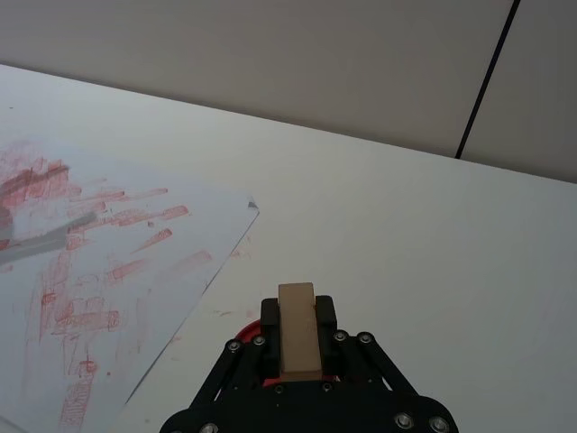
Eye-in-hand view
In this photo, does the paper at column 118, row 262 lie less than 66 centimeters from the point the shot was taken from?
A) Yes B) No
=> A) Yes
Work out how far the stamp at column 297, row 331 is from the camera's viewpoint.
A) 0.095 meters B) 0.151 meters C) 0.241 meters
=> B) 0.151 meters
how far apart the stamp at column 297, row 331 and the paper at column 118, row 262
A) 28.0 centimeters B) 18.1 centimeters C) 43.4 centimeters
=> B) 18.1 centimeters
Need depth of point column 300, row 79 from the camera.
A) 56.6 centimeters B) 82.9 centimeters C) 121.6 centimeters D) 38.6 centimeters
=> D) 38.6 centimeters
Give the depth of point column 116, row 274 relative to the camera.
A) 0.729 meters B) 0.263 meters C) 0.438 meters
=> B) 0.263 meters
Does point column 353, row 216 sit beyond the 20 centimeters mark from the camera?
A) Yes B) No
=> A) Yes
